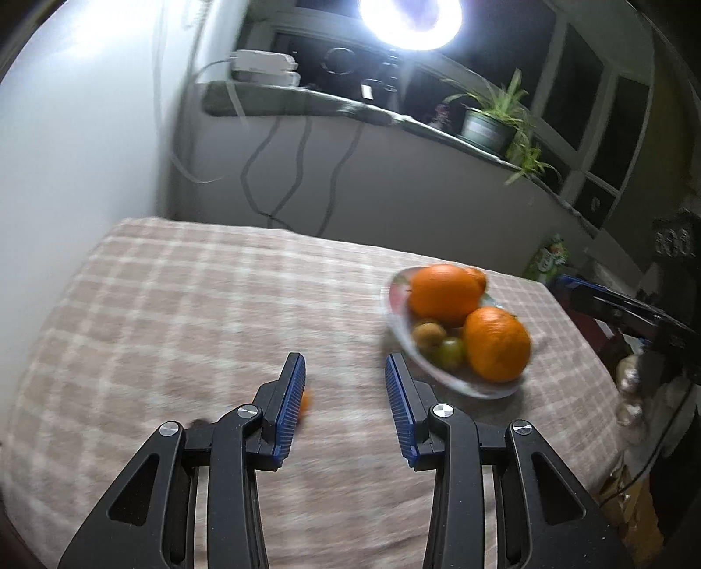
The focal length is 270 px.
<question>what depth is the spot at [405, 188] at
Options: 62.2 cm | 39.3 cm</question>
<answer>62.2 cm</answer>
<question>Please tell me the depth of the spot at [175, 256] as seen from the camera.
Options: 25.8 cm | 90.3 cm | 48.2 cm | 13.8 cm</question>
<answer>25.8 cm</answer>
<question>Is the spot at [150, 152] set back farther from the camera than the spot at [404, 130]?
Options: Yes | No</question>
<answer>No</answer>
